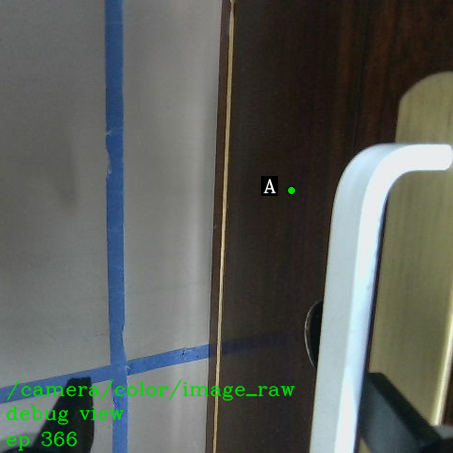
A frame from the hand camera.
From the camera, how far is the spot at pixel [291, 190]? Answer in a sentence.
The estimated depth of the spot at pixel [291, 190] from the camera is 20.7 cm.

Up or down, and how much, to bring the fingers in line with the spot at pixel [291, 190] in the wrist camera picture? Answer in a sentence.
To bring the jaws onto the spot at pixel [291, 190] vertically in the wrist view, the gripper should travel 7.0 cm up.

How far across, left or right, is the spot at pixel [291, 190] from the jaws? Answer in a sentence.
In the left-right direction, the spot at pixel [291, 190] is displaced from the claw by 3.5 cm right.

